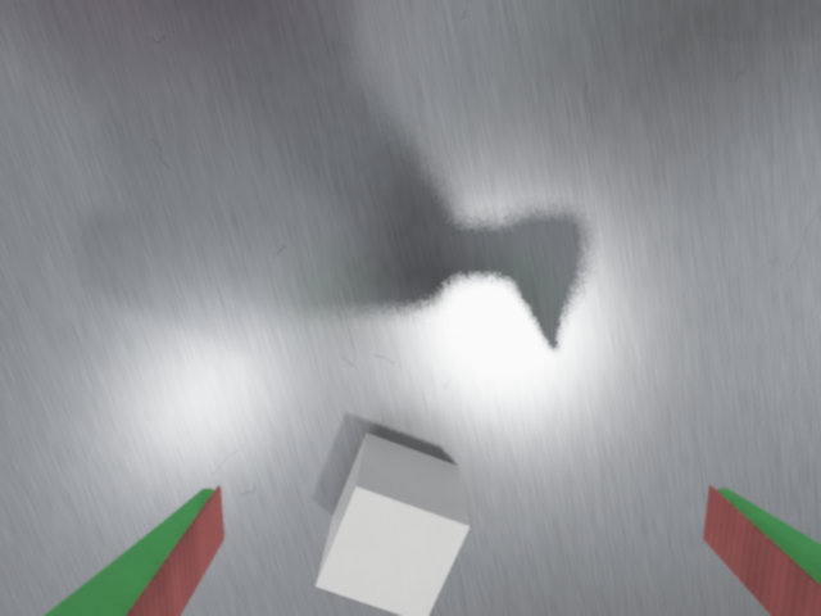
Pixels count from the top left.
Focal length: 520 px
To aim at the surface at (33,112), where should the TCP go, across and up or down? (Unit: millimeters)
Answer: left: 123 mm / up: 87 mm
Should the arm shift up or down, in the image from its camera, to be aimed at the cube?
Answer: down
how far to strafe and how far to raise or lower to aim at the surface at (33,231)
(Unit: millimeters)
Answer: left: 129 mm / up: 52 mm
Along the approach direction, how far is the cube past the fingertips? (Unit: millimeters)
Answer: 39 mm
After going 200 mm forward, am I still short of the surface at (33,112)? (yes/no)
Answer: no
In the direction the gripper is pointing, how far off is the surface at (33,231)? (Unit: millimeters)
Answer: 71 mm
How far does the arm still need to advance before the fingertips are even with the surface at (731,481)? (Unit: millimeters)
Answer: 73 mm
